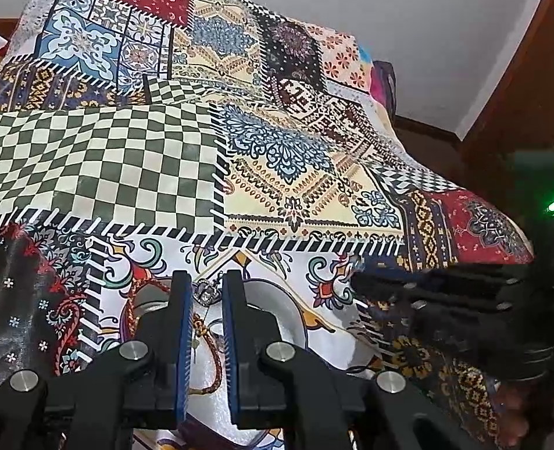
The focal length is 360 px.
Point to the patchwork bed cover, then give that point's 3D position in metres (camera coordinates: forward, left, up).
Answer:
[92, 167], at (0.216, 0.124, 0.038)

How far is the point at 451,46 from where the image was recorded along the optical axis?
1.617 m

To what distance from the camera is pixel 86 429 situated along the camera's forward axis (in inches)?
1.97

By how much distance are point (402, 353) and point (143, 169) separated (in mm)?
238

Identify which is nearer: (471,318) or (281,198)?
(471,318)

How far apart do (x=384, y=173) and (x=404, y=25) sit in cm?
148.5

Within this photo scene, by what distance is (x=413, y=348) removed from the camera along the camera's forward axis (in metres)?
0.258

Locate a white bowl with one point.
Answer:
(283, 318)

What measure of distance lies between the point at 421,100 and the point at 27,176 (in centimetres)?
208.5

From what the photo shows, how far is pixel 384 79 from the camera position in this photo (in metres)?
1.502

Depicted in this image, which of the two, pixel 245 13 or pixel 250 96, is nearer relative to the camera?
pixel 250 96

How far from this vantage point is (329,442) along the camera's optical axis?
0.056 meters

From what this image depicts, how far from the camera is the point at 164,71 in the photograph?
1.598 feet

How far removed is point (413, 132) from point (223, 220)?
2049mm

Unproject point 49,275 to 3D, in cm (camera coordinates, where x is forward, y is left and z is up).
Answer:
(18.2, 13.4, -3.4)

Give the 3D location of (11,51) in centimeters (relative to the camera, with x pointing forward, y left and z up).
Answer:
(36.0, 37.2, 24.7)

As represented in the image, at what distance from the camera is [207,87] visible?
1.631 ft

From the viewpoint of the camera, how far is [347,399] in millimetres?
71

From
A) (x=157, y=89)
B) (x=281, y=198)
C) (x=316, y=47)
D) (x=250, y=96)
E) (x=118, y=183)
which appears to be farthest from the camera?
(x=316, y=47)
